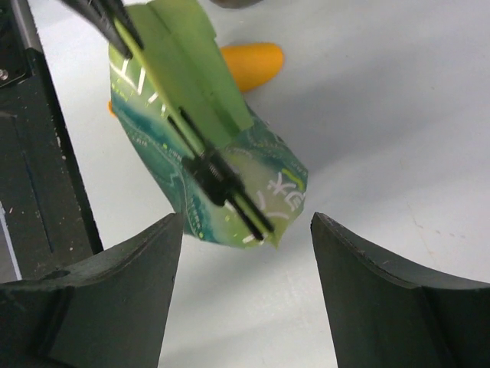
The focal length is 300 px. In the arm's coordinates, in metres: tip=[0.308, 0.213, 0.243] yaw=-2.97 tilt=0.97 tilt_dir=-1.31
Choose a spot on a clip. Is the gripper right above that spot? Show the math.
Clip: at (222, 188)
Spot straight below the gripper: (252, 212)
Gap right in the image ≈ -0.017 m
Gap up in the image ≈ 0.015 m
Image right, in the arm's axes = (cos(yaw), sin(yaw)) = (cos(-2.97), sin(-2.97)) = (-0.985, -0.171)
Image up, in the arm's axes = (-sin(yaw), cos(yaw)) = (0.171, -0.985)
Move = gap right × image right + gap up × image up = -0.017 × (-0.985, -0.171) + 0.015 × (0.171, -0.985) = (0.019, -0.012) m
New position = tip + move = (0.308, 0.213) + (0.019, -0.012) = (0.327, 0.201) m
Length of the move = √(0.019² + (-0.012)²) = 0.022 m
Lined up (within 0.02 m)? 0.022 ≥ 0.02, so no
